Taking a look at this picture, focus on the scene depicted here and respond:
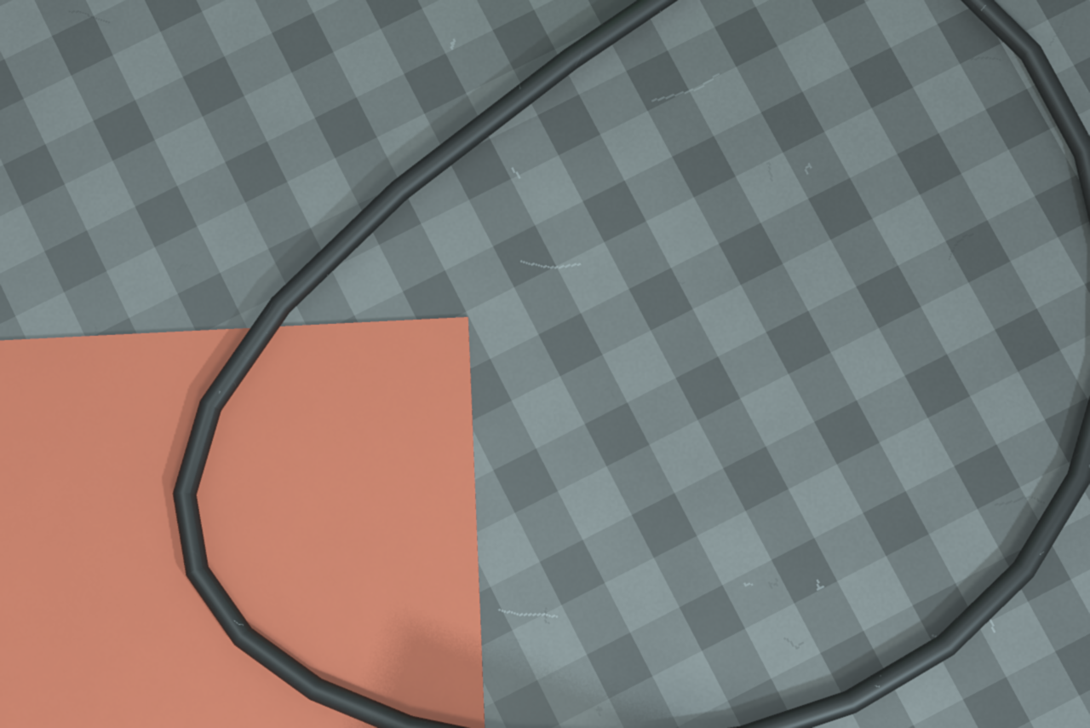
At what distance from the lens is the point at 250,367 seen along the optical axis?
0.461 meters

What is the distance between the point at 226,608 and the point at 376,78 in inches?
4.47

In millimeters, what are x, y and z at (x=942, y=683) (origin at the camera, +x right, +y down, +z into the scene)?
(78, 63, 450)

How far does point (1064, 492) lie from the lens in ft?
1.479

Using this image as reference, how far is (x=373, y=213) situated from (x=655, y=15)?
0.235ft

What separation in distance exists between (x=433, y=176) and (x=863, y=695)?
0.443 feet

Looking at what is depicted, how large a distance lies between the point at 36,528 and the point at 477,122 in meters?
0.121

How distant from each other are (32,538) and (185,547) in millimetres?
32

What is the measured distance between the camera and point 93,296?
0.469 meters

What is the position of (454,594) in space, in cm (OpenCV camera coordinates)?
(-1.8, 4.6, 45.5)

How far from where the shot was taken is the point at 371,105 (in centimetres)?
47.4

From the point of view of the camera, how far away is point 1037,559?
449 mm

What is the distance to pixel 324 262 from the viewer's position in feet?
1.518

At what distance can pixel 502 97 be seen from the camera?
0.469m

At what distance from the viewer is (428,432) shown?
1.511 ft

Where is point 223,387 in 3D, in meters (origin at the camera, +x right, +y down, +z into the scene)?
(-0.065, 0.005, 0.459)

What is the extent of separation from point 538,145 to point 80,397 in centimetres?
10.7

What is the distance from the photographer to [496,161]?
47.1cm
